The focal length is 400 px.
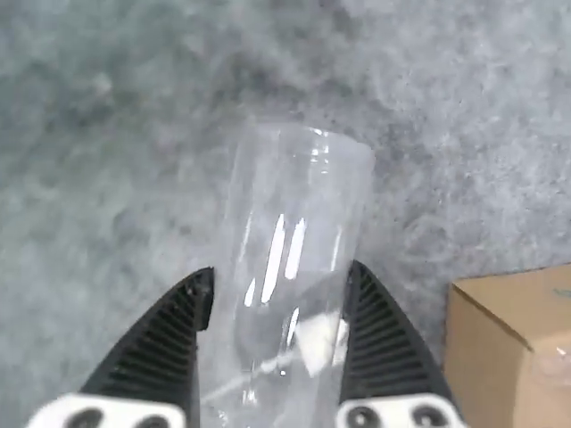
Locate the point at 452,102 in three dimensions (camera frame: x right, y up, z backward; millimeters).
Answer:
(66, 46, -166)

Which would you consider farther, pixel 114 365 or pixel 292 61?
pixel 292 61

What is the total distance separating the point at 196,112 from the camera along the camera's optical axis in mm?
149

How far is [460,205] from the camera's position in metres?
0.179

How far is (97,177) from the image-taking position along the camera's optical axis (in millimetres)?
149

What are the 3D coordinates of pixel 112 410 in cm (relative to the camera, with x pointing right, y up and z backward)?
(-3.2, -3.5, -7.3)

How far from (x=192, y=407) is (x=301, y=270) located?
62mm

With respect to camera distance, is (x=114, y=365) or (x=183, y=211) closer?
(x=114, y=365)

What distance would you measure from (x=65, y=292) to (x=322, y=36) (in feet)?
0.460

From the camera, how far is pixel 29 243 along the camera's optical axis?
151mm

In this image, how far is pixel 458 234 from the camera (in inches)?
7.19

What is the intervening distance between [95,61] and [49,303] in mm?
95

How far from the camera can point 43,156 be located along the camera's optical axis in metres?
0.144

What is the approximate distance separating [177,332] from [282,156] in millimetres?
65

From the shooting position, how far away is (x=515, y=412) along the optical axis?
15.0cm

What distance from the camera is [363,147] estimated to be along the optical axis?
0.147m

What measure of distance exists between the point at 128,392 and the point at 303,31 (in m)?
0.129

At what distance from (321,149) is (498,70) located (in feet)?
0.292

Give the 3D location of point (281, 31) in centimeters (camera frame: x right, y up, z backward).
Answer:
(-0.4, 6.7, -14.7)

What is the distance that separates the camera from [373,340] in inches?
3.93
